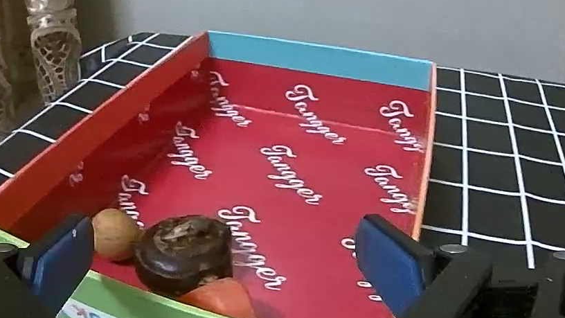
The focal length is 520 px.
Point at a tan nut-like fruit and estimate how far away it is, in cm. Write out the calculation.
Location: (115, 234)
Edge pixels: (116, 209), (116, 261)
Span in pixels = 261 - 209 = 52 px
Actual span ≈ 2.5 cm
Depth = focal length × actual span / span in pixels = 520 × 2.5 / 52 = 25.0 cm
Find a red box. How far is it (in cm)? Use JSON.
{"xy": [295, 160], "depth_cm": 32.6}
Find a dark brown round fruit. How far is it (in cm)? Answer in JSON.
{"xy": [185, 253], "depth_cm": 21.5}
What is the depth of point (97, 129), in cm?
27.1
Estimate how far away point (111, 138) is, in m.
0.285
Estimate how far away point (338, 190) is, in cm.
29.5
